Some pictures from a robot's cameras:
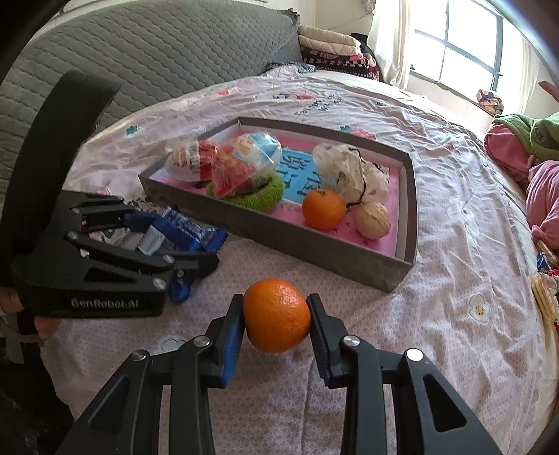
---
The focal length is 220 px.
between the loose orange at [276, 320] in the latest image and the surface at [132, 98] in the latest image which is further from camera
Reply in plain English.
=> Between the loose orange at [276, 320] in the latest image and the surface at [132, 98] in the latest image, the greater distance from the camera belongs to the surface at [132, 98] in the latest image.
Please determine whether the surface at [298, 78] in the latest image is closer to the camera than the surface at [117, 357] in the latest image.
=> no
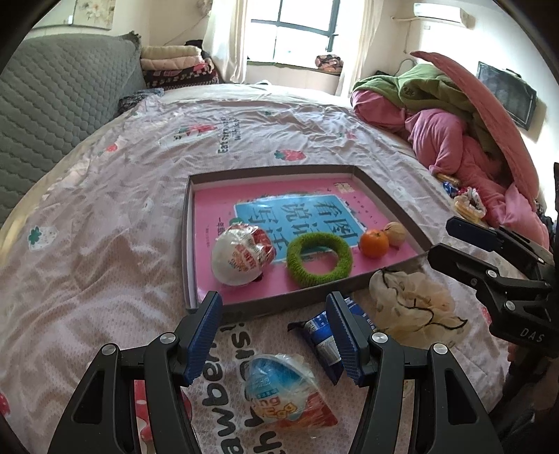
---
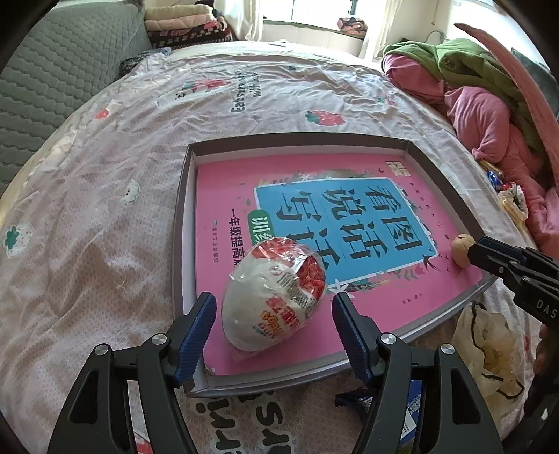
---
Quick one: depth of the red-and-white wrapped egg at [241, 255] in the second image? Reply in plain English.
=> The scene depth at the red-and-white wrapped egg at [241, 255] in the second image is 18.4 centimetres.
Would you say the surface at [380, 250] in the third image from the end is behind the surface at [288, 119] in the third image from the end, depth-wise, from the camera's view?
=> no
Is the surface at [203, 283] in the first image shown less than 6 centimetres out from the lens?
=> no
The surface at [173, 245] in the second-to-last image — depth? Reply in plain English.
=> The scene depth at the surface at [173, 245] in the second-to-last image is 24.4 centimetres.
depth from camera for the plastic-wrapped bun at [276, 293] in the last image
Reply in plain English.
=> From where the picture was taken, the plastic-wrapped bun at [276, 293] in the last image is about 10.0 centimetres away.
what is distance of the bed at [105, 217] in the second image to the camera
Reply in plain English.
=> The photo places the bed at [105, 217] in the second image at a depth of 25.0 centimetres.
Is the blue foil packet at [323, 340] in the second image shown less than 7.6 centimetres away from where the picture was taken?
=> no
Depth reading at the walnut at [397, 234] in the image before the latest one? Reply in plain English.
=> Seen from the camera, the walnut at [397, 234] in the image before the latest one lies at a depth of 25.5 centimetres.
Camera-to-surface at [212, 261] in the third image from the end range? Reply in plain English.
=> Looking through the camera, the surface at [212, 261] in the third image from the end is about 15.5 centimetres away.
